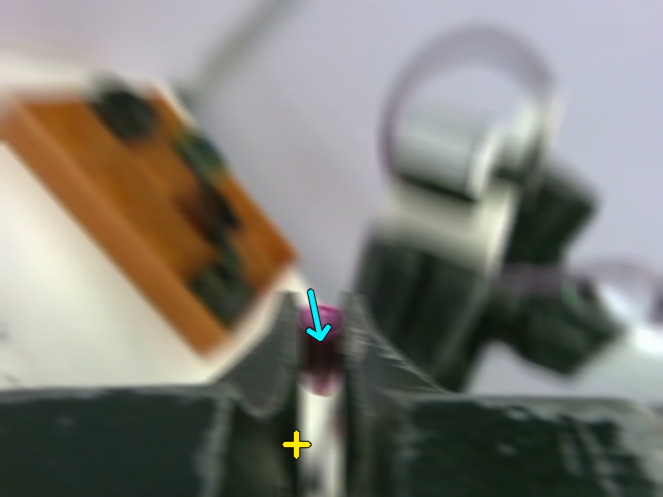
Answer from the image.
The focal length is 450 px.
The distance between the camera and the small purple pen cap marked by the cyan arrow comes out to 12.1 centimetres.
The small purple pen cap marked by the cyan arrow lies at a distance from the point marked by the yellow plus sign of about 4.1 centimetres.
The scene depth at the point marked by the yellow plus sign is 8.2 centimetres.
